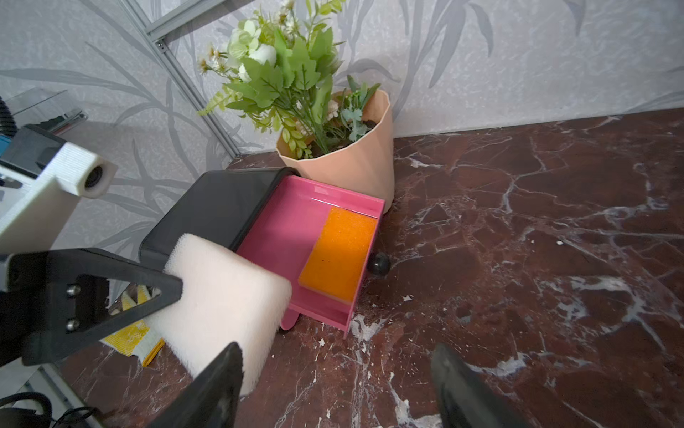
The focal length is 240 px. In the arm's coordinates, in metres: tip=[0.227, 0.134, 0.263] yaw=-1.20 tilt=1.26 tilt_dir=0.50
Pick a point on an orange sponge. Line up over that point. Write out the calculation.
Orange sponge: pixel (331, 274)
Going straight down, the gripper lands at: (416, 427)
Error right in the picture ≈ -0.058 m
Error up in the picture ≈ 0.127 m
Picture right, in the arm's axes = (cos(yaw), sin(yaw)) = (cos(-1.20), sin(-1.20)) = (0.362, -0.932)
Picture up, in the arm's axes = (-sin(yaw), cos(yaw)) = (0.932, 0.362)
Move = error right × picture right + error up × picture up = -0.058 × (0.362, -0.932) + 0.127 × (0.932, 0.362) = (0.097, 0.100) m
Target = tip + move = (0.227, 0.134) + (0.097, 0.100) = (0.324, 0.234) m
Length of the move = √(0.097² + 0.100²) = 0.139 m
Lined up already (within 0.02 m)? 0.139 ≥ 0.02, so no
